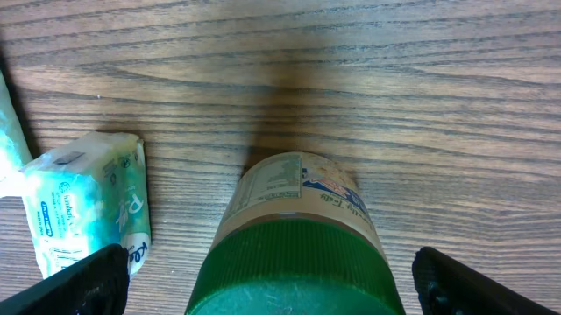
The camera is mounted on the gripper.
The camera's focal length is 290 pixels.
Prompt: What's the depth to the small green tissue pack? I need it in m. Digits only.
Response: 0.105

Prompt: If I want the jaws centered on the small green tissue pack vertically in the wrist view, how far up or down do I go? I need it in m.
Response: up by 0.014

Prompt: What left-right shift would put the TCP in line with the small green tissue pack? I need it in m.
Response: left by 0.072

